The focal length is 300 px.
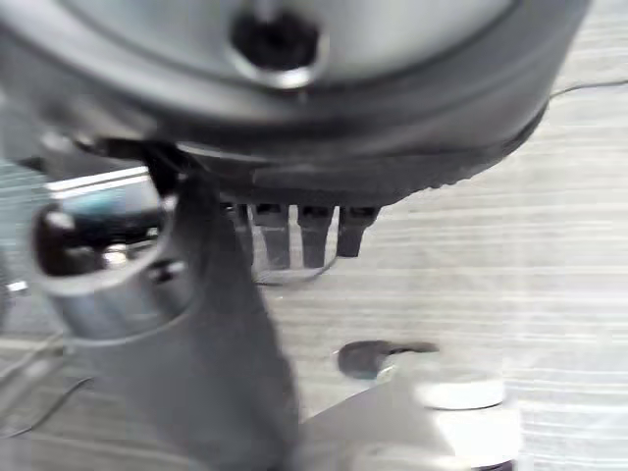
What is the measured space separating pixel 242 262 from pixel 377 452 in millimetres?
140

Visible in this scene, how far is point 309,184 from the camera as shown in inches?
2.89

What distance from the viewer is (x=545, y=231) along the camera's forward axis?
541mm

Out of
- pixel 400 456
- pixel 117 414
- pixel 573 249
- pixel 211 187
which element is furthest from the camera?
pixel 117 414

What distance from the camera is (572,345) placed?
1.692ft

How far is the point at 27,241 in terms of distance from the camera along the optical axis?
0.050m

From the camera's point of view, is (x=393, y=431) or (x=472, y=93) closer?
(x=472, y=93)

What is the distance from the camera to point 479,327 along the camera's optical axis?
0.563m

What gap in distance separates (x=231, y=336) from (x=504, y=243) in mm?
624

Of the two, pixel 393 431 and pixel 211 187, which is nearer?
pixel 211 187

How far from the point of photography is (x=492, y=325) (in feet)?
1.824

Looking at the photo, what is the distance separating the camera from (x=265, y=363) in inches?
2.91

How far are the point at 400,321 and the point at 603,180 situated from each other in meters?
0.441

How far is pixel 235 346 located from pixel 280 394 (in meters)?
0.024

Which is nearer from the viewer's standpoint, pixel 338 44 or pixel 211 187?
pixel 338 44

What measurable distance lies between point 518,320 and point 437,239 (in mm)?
202

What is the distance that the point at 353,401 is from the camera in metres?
0.184

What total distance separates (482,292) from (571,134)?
1.089ft

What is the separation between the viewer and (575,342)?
1.690 ft

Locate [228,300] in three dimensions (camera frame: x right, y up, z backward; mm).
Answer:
(-19, -12, -64)

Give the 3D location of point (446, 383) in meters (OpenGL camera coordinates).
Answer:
(0.094, -0.096, -0.210)

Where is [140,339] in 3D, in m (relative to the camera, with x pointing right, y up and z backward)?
(-0.031, -0.017, -0.054)

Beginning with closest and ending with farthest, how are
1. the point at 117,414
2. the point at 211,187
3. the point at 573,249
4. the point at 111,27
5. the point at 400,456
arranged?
the point at 111,27 → the point at 211,187 → the point at 400,456 → the point at 573,249 → the point at 117,414
